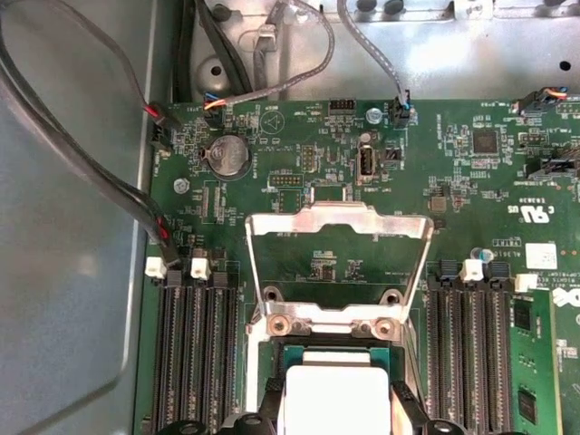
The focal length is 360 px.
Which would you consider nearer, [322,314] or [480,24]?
[322,314]

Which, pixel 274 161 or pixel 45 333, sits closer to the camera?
pixel 45 333

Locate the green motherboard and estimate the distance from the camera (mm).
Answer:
(435, 154), 171 mm

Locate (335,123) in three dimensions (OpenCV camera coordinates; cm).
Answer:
(2.2, -4.8, 17.7)

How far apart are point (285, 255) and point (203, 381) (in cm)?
6.9

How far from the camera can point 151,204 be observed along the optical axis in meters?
0.143

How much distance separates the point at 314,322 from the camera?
0.519 feet

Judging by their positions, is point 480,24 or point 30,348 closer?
point 30,348

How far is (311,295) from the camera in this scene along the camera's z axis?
0.548 ft

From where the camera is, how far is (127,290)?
16.5 centimetres

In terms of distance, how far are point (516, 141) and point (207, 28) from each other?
0.174m

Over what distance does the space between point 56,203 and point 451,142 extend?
16.6cm

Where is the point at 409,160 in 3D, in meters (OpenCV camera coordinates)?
(0.057, -0.029, 0.171)

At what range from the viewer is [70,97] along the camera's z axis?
12.5 centimetres

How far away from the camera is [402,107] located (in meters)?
0.158

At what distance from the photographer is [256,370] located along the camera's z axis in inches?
6.43

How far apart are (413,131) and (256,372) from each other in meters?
0.135

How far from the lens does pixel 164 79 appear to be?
0.194 metres

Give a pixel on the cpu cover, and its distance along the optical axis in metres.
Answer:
[337,217], 0.115 metres
